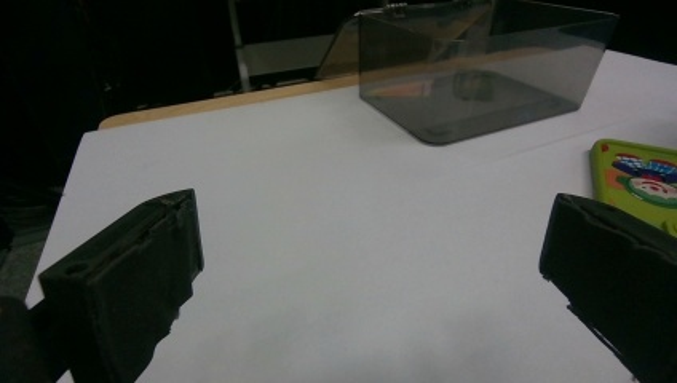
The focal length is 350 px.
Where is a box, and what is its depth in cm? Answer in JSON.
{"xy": [479, 67], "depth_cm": 30.4}
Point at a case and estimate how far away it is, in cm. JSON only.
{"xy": [639, 181], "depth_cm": 26.8}
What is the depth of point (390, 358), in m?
0.17
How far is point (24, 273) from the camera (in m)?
1.07
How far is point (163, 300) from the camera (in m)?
0.07
